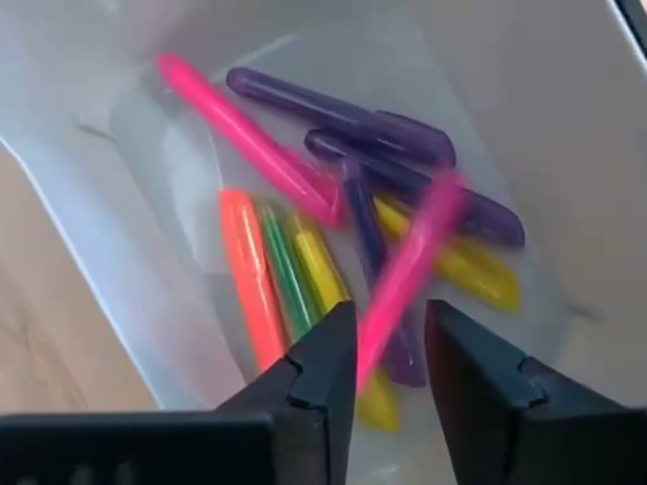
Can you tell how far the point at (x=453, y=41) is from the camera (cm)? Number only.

14.6

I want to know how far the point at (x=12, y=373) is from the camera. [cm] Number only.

17.2

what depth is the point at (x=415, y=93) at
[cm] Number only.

16.1

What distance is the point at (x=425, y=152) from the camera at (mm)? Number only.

156

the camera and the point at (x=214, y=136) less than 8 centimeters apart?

no

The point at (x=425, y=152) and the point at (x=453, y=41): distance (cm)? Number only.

3.9

